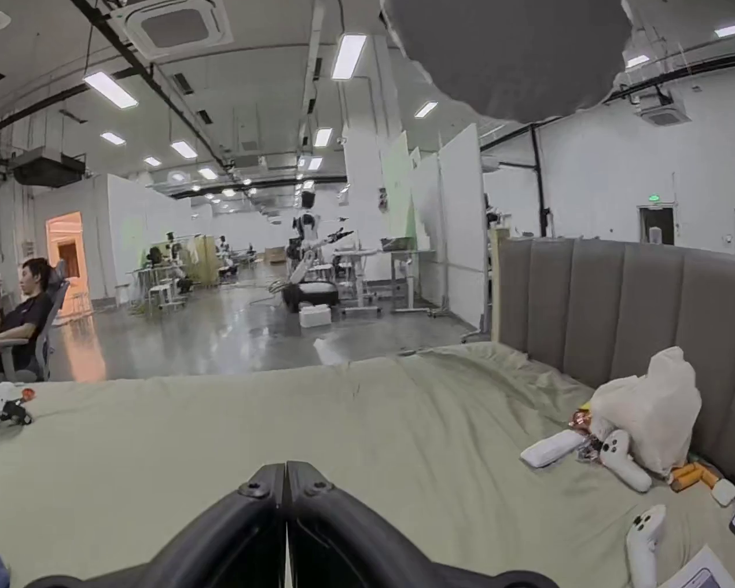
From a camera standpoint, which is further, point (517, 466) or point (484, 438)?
point (484, 438)

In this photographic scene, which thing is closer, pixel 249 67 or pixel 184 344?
pixel 184 344

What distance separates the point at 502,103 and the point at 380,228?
488.6 cm

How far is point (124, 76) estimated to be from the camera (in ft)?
9.952

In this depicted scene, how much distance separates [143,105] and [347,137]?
4200 millimetres

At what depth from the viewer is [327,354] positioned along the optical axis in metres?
2.562

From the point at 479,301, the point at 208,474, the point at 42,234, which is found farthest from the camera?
the point at 42,234

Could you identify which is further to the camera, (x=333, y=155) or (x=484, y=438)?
(x=333, y=155)

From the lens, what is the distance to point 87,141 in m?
4.880

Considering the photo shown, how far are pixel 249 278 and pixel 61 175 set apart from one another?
4823mm

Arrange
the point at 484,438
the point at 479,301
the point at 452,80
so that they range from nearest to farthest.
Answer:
the point at 484,438 < the point at 452,80 < the point at 479,301

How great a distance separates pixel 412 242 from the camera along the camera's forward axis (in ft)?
12.444

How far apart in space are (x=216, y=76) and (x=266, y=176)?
2573 millimetres

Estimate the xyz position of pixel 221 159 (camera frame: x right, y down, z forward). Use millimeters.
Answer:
(-3222, -3223, 6752)

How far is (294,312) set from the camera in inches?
157.51

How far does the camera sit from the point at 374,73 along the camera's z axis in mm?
5689

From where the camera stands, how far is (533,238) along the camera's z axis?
0.903 m

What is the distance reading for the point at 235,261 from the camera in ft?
21.539

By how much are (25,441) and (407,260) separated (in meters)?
4.191

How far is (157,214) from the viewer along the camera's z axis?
6.219m

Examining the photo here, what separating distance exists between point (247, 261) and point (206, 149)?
9.626 ft

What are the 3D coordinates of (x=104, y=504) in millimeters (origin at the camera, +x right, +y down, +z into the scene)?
(-386, 324, 314)

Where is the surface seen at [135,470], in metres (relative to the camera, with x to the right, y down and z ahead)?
(-0.393, 0.311, 0.416)
